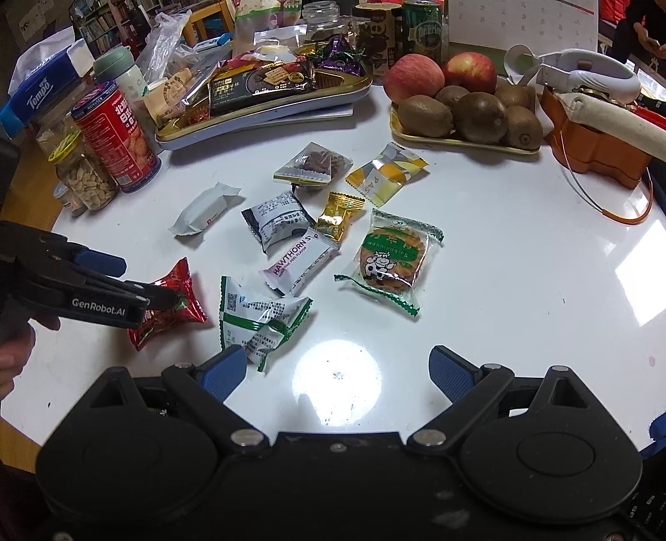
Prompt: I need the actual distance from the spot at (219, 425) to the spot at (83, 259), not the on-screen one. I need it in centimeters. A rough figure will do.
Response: 23

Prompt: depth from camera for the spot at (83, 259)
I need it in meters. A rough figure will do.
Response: 0.19

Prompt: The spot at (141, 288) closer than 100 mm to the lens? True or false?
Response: false

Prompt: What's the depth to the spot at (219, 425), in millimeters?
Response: 58

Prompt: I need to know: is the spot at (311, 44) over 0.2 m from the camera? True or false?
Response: true

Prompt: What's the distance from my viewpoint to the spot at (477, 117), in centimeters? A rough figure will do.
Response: 27

